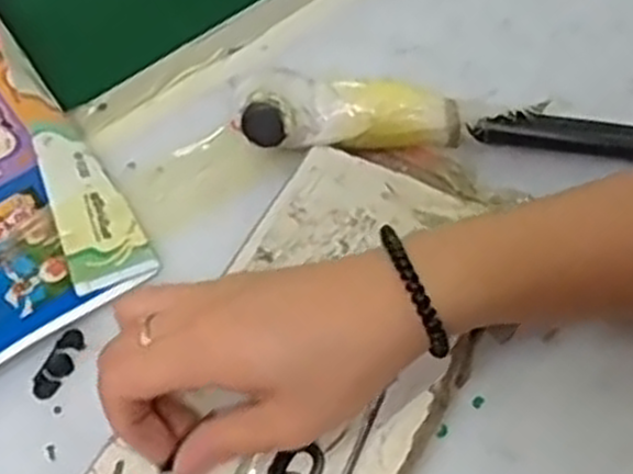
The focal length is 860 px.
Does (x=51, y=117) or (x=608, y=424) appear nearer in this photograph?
(x=608, y=424)

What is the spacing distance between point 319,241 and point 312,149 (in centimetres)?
5.0

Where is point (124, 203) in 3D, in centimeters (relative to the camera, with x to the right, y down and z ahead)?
(-9.2, -1.7, 44.4)

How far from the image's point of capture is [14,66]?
477 mm

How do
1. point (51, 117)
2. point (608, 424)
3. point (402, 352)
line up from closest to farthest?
point (402, 352) < point (608, 424) < point (51, 117)

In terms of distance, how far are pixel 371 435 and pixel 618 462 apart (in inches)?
4.11

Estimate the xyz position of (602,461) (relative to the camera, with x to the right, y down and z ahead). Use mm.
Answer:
(121, 95, 351)

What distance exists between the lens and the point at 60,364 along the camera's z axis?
408 mm

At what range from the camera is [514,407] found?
36.5cm

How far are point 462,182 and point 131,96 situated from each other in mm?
196

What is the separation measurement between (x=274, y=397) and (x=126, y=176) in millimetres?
179

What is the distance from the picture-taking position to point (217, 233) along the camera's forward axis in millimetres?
431

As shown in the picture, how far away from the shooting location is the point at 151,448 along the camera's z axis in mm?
342

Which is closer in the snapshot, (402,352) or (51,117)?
(402,352)

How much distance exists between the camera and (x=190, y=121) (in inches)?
18.27

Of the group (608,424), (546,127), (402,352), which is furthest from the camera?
(546,127)

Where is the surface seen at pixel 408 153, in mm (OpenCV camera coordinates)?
(47, -42, 424)

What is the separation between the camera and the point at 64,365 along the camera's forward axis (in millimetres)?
408

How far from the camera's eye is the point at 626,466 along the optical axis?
349 millimetres

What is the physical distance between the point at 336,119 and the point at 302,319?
0.427 feet

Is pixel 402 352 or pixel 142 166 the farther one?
pixel 142 166

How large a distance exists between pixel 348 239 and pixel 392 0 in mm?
173

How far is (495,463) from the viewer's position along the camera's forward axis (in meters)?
0.36
